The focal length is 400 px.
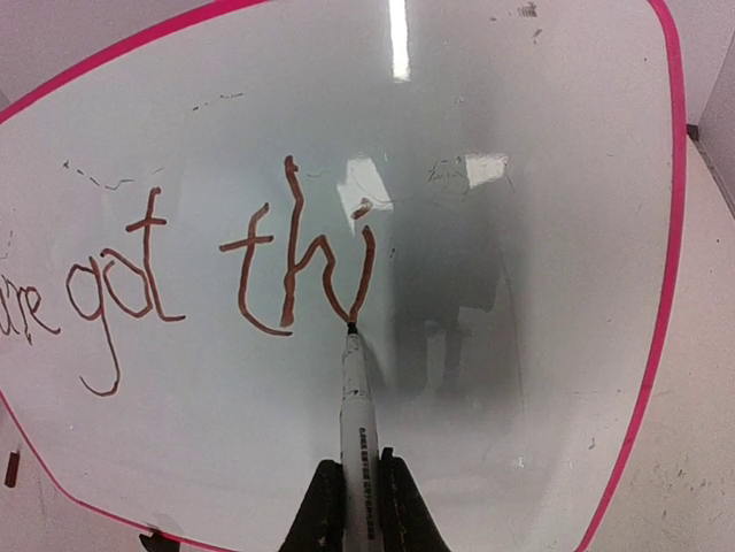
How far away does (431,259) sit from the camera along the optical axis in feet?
0.416

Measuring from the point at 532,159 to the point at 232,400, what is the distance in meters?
0.152

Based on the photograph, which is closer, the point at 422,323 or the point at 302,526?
the point at 302,526

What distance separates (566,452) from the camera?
0.147 meters

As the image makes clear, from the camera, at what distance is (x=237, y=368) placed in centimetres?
15.6

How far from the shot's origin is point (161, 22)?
0.109 metres

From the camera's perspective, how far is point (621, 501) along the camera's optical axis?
8.32 inches

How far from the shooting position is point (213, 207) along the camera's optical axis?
0.433 feet

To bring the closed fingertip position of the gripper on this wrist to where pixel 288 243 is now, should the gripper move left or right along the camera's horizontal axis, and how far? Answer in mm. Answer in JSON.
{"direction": "left", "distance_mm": 27}

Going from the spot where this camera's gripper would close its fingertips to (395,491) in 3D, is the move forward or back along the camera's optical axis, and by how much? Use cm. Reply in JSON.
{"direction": "back", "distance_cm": 2.2}

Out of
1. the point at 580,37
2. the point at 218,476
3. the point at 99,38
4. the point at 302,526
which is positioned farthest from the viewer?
the point at 218,476

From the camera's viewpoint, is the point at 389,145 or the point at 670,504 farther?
the point at 670,504

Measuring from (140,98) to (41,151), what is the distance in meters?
0.068

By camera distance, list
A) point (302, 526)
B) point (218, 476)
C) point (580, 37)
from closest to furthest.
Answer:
point (302, 526) → point (580, 37) → point (218, 476)

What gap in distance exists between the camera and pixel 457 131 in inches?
4.37

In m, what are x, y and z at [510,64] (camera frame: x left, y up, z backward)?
(-0.045, 0.063, -0.100)

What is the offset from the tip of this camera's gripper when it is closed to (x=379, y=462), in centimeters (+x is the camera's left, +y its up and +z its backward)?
(-0.2, 0.8, 0.9)

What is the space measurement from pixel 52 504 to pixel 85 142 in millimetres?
389

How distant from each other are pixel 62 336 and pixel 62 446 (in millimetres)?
125

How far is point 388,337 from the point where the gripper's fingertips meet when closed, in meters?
0.055

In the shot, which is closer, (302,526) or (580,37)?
(302,526)

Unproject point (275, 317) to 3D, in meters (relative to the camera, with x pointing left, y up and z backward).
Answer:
(0.032, -0.015, -0.144)

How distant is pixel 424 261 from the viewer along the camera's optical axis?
0.418 feet

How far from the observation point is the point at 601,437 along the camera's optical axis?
14.2 centimetres

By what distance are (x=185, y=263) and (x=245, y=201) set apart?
1.47 inches

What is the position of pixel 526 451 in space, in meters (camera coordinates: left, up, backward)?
(-0.072, -0.076, -0.150)

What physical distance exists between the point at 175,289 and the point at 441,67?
12.7cm
